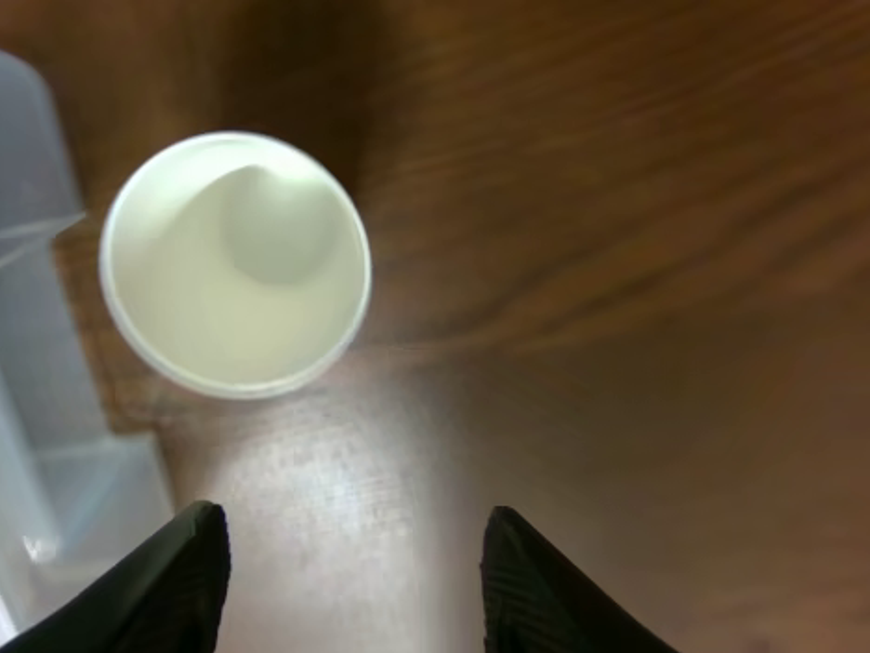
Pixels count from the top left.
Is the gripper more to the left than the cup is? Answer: no
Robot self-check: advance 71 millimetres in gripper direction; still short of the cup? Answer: yes
